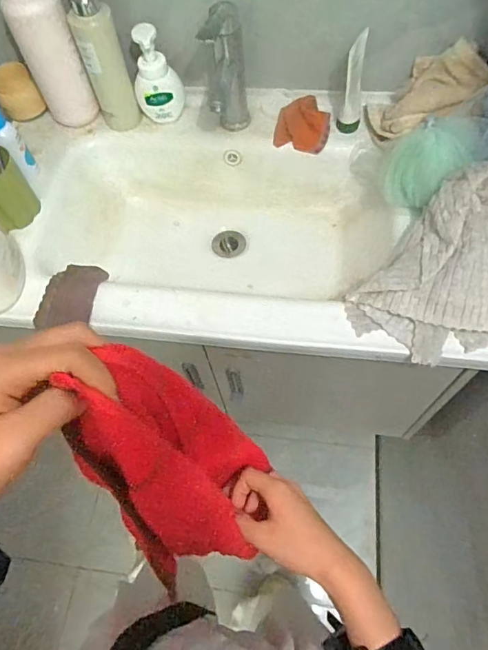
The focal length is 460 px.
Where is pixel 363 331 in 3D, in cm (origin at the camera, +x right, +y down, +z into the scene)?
(15.1, 0.8, 57.9)

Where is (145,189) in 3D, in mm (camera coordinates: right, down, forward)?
(-184, -254, 854)

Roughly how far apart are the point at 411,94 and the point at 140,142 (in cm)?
45.4

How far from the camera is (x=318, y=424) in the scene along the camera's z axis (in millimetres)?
1319

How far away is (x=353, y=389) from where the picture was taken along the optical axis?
51.00 inches

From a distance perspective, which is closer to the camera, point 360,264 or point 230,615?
point 360,264

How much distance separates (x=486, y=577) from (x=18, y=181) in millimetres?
852

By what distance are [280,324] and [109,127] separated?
1.581 feet

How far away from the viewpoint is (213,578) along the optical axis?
44.64 inches

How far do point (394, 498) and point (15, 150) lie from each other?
107.2cm

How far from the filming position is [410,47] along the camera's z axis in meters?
0.698

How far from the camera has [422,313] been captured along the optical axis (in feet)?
1.835

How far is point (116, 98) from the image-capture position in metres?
0.749

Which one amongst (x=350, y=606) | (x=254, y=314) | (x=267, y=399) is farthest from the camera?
(x=267, y=399)

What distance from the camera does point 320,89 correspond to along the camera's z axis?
773 mm

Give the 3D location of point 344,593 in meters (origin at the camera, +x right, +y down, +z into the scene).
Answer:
(0.079, 0.211, 0.367)

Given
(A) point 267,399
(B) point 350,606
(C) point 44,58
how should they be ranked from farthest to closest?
(A) point 267,399 → (C) point 44,58 → (B) point 350,606

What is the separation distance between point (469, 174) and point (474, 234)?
0.231 feet

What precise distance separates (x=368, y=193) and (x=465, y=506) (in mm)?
513

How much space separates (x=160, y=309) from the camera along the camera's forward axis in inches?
24.42

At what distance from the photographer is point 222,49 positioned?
2.153 feet

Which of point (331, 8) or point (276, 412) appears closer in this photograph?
point (331, 8)

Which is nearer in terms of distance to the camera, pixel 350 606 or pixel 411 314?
pixel 350 606
